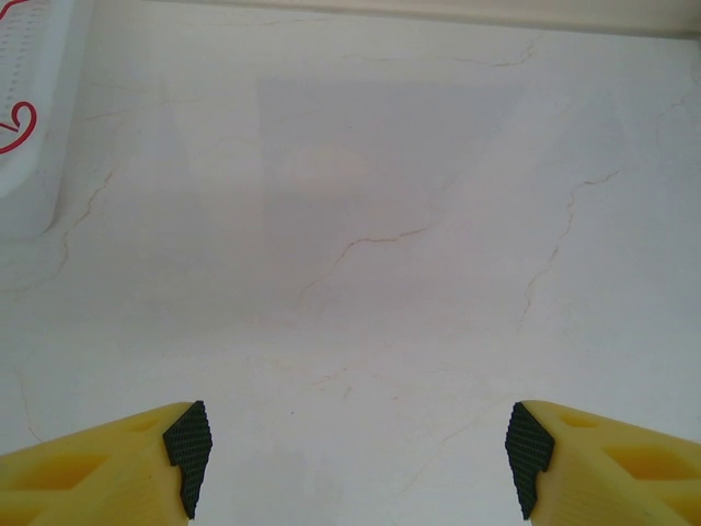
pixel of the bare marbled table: [362, 219]
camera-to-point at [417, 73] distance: 46.2 centimeters
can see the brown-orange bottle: No
